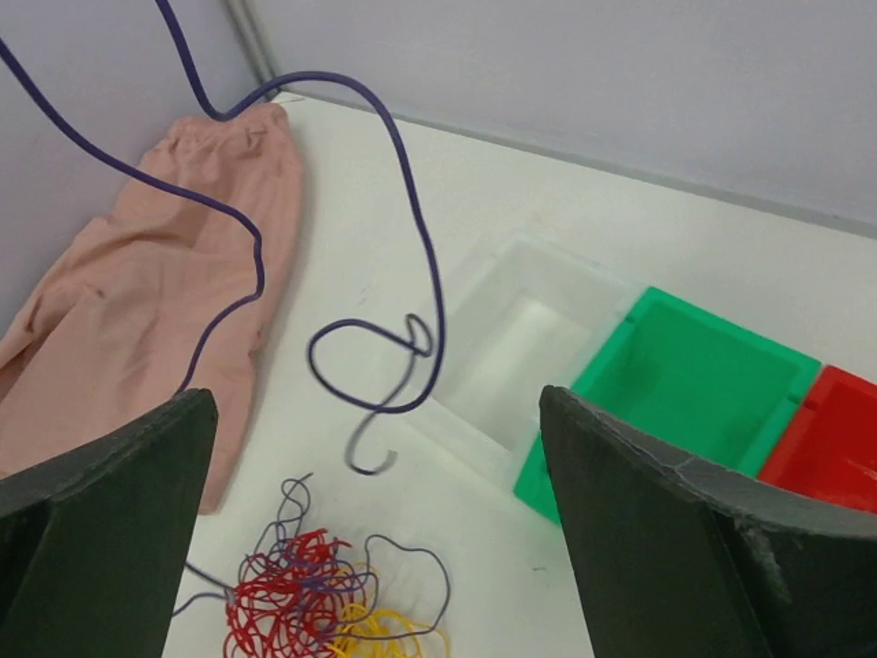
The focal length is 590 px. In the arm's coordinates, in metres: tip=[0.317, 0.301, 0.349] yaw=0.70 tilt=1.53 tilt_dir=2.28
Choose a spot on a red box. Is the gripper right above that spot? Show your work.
Red box: at (868, 453)
Where the gripper would land: (486, 633)
Offset right in the image ≈ 0.269 m
Offset up in the image ≈ 0.093 m
Image right, in the arm's axes = (cos(yaw), sin(yaw)) = (cos(0.70), sin(0.70)) = (0.765, 0.644)
Image up, in the arm's axes = (-sin(yaw), cos(yaw)) = (-0.644, 0.765)
Move = offset right · image right + offset up · image up = 0.269 · (0.765, 0.644) + 0.093 · (-0.644, 0.765) = (0.146, 0.244) m
Target = tip + move = (0.317, 0.301) + (0.146, 0.244) = (0.463, 0.545) m
Length of the move = √(0.146² + 0.244²) = 0.284 m
Lined up (within 0.02 m)? 0.284 ≥ 0.02, so no
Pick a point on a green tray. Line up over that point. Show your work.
Green tray: at (687, 376)
Where the gripper would land: (486, 633)
Offset right in the image ≈ 0.180 m
Offset up in the image ≈ 0.173 m
Image right, in the arm's axes = (cos(yaw), sin(yaw)) = (cos(0.70), sin(0.70)) = (0.765, 0.644)
Image up, in the arm's axes = (-sin(yaw), cos(yaw)) = (-0.644, 0.765)
Move = offset right · image right + offset up · image up = 0.180 · (0.765, 0.644) + 0.173 · (-0.644, 0.765) = (0.026, 0.248) m
Target = tip + move = (0.317, 0.301) + (0.026, 0.248) = (0.343, 0.549) m
Length of the move = √(0.026² + 0.248²) = 0.249 m
Lined up already (within 0.02 m)? 0.249 ≥ 0.02, so no
